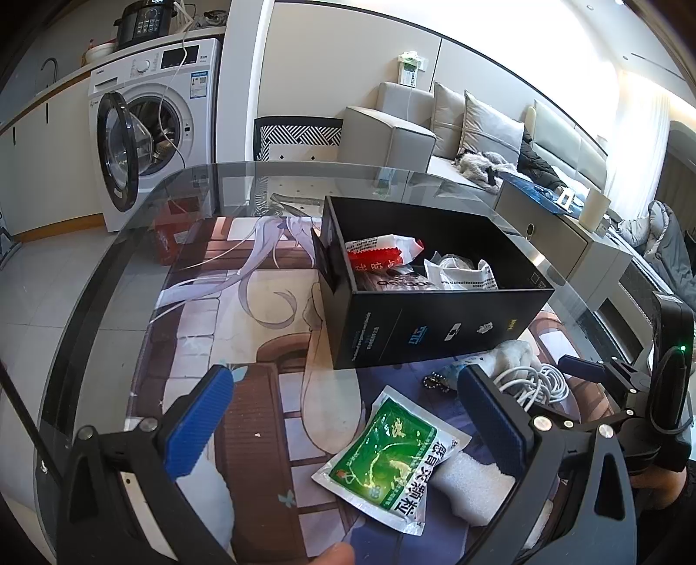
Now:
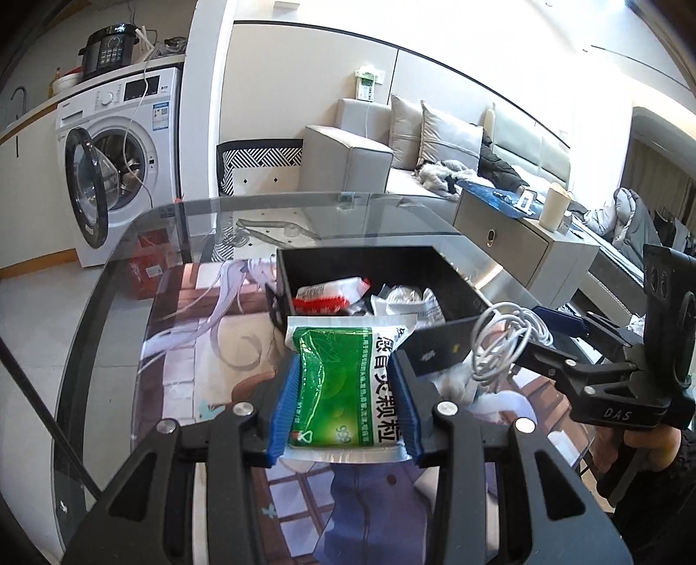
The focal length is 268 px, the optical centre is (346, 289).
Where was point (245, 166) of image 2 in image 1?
[283, 142]
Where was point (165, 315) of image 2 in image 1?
[189, 265]
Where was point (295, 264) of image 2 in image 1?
[346, 213]
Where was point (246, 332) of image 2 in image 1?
[280, 288]
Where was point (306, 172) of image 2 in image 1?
[345, 152]
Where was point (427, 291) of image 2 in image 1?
[482, 262]
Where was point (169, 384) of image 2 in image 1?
[184, 338]
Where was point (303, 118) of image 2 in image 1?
[344, 99]
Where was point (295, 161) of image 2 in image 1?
[334, 141]
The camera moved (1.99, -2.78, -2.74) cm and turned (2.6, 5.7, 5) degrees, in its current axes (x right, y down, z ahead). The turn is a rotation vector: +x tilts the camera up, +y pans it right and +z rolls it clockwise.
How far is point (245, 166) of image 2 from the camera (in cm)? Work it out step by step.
Match in image 1: (283, 142)
Lens distortion: too large to triangulate
Estimated depth ≈ 139.2 cm
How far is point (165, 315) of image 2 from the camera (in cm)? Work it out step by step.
Match in image 1: (189, 265)
Lens distortion: too large to triangulate
Estimated depth ≈ 24.3 cm
